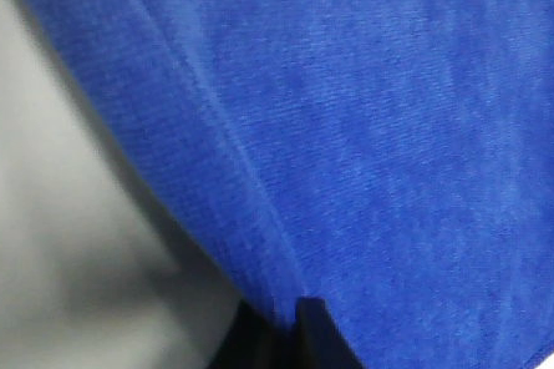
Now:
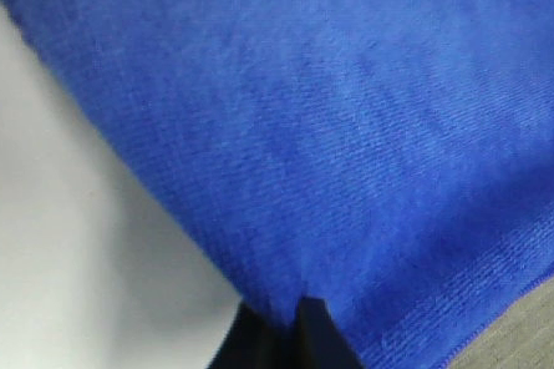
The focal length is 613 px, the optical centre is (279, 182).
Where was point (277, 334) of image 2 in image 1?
on the gripper
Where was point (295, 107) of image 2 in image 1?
out of view
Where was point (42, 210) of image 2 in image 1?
out of view
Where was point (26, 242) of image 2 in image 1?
out of view
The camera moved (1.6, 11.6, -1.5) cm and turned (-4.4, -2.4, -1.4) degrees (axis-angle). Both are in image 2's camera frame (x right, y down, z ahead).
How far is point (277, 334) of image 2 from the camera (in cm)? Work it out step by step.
Same point in image 1: it moves with the camera, so can't triangulate
Depth by eye ≈ 10.4 cm
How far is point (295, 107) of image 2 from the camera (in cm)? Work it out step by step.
Same point in image 1: out of view, so can't triangulate
Depth by eye ≈ 16.9 cm
